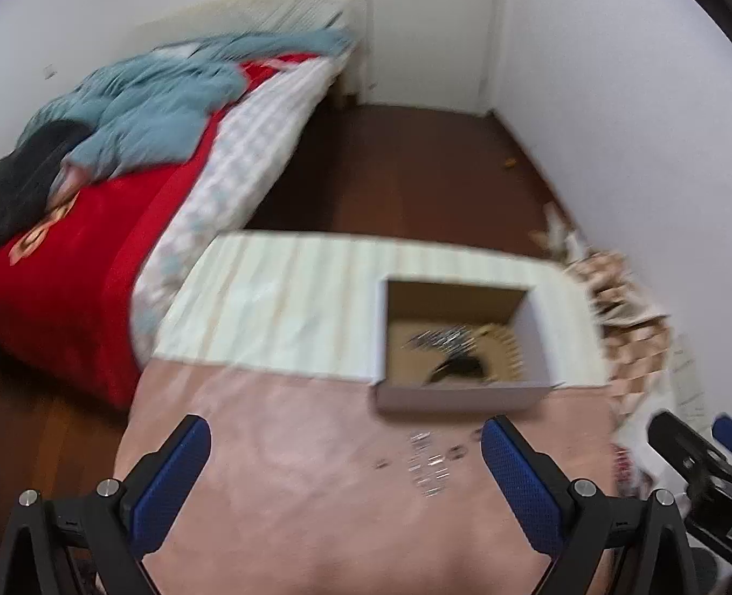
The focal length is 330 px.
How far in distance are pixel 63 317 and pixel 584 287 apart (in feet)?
2.678

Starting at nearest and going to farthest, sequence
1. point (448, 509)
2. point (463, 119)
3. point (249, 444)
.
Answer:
point (448, 509), point (249, 444), point (463, 119)

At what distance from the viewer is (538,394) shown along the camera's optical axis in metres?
0.285

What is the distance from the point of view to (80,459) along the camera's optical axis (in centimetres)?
58.0

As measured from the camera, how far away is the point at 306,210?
4.069 ft

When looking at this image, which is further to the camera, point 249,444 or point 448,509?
point 249,444

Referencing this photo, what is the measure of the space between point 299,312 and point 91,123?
3.057 feet

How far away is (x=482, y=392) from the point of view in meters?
0.277

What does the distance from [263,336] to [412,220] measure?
0.967 meters

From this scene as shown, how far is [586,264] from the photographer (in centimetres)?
73.2

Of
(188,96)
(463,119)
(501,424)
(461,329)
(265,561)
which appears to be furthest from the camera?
(463,119)

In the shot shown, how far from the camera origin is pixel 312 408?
32.3 centimetres

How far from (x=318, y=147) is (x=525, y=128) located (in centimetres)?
118.1

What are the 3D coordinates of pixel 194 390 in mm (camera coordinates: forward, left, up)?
(323, 191, -102)

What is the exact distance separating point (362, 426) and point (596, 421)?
0.291m

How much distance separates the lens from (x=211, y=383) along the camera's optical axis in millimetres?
330

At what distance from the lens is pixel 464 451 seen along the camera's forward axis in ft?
0.978

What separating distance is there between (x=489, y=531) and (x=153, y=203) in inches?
25.33

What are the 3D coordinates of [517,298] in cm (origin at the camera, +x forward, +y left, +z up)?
(35.6, -17.6, 0.1)

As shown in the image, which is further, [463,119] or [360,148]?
[463,119]

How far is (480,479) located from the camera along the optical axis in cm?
27.9

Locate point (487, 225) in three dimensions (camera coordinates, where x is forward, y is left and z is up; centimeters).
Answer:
(124.3, -48.8, 29.3)

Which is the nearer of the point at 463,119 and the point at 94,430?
the point at 94,430
